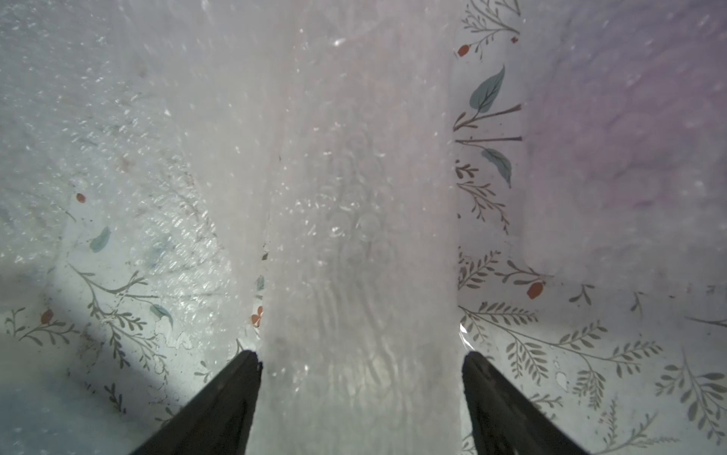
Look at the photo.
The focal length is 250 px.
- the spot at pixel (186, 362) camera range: 18 centimeters
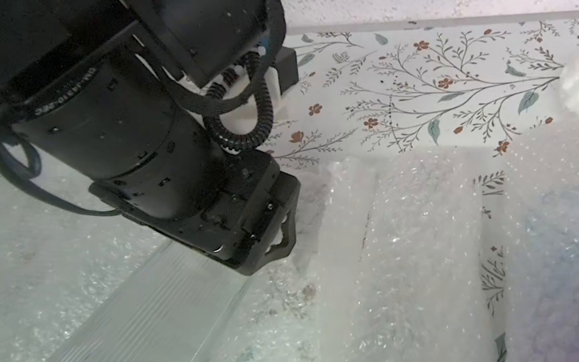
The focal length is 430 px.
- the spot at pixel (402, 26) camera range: 53 centimeters
